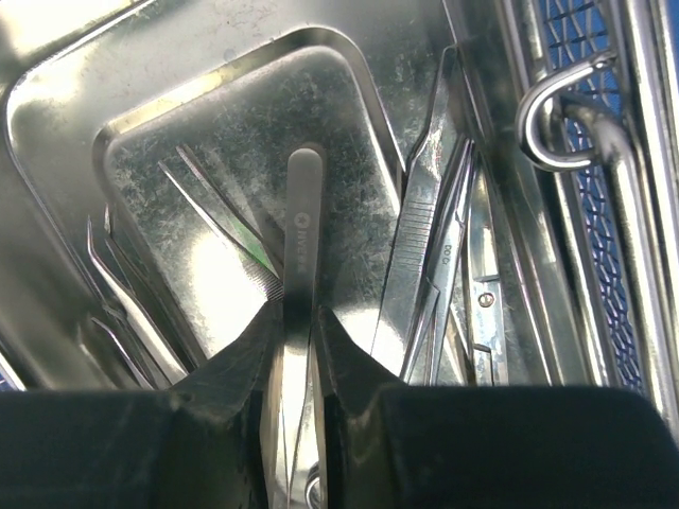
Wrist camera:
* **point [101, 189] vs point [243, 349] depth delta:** 53 mm.
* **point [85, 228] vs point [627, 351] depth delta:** 56 mm.
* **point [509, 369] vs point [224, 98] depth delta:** 24 mm.
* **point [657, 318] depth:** 89 mm.
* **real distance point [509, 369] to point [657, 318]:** 80 mm.
